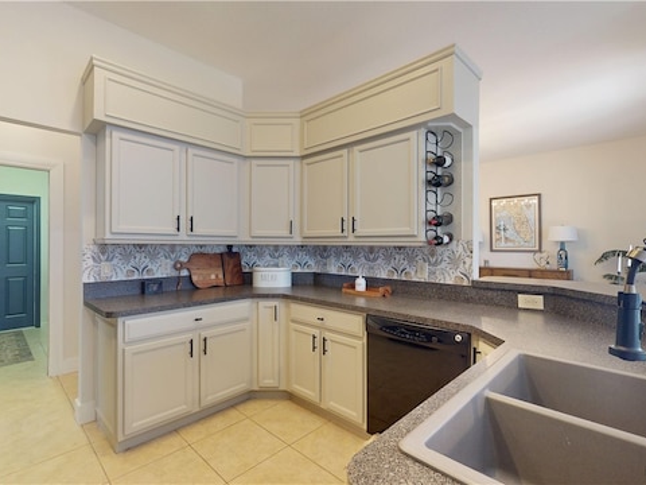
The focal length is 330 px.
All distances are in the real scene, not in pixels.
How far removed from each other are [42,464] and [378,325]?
2101 millimetres

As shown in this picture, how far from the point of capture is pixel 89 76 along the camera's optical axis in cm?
211

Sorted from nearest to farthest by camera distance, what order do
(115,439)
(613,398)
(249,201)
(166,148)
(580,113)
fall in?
1. (613,398)
2. (115,439)
3. (166,148)
4. (249,201)
5. (580,113)

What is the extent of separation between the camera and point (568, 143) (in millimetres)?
5189

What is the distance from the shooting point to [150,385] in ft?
6.68

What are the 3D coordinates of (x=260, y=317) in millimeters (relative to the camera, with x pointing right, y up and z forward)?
(-504, -589, 2613)

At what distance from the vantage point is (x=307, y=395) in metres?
2.48

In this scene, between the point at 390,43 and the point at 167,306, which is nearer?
the point at 167,306

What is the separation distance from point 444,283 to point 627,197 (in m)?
4.32

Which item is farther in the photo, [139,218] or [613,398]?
[139,218]

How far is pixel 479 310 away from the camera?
6.87 feet

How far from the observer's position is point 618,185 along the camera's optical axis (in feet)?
16.7

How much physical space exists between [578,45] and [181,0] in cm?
289

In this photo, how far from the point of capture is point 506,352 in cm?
128

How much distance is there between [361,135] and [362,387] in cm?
177

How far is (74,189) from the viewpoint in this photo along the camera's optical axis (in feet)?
10.1

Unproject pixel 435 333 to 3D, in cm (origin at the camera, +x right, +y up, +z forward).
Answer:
(59, -49, 184)

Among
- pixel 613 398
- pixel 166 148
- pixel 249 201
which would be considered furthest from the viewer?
pixel 249 201

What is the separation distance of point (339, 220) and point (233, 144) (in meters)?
1.10

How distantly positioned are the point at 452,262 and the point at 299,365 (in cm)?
137

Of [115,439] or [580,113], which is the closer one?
[115,439]

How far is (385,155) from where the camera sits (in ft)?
8.06

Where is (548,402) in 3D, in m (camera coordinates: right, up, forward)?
(0.75, -0.54, 1.19)
